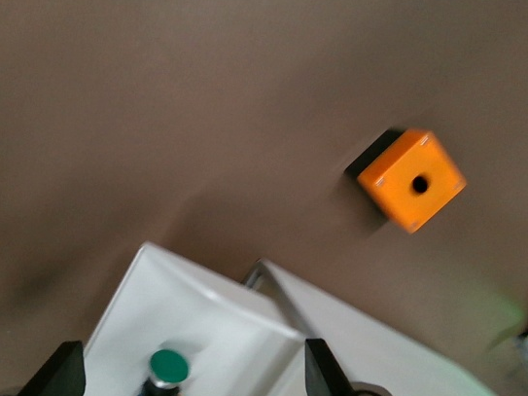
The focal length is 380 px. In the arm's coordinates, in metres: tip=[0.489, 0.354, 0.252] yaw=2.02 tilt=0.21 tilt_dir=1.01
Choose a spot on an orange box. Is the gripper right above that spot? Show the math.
Orange box: pixel (412, 178)
Spot straight below the gripper: (179, 195)
Error right in the picture ~ 0.232 m
Error up in the picture ~ 0.023 m
Picture right, in the arm's axes = (cos(yaw), sin(yaw)) = (cos(2.02), sin(2.02)) = (-0.434, 0.901)
Picture up, in the arm's axes = (-sin(yaw), cos(yaw)) = (-0.901, -0.434)
Move = error right * picture right + error up * picture up = 0.232 * (-0.434, 0.901) + 0.023 * (-0.901, -0.434) = (-0.121, 0.199) m
Goal = tip + move = (0.489, 0.354) + (-0.121, 0.199) = (0.368, 0.553) m
Length of the move = sqrt((-0.121)**2 + 0.199**2) = 0.233 m
Lined up (within 0.02 m)? 0.233 >= 0.02, so no
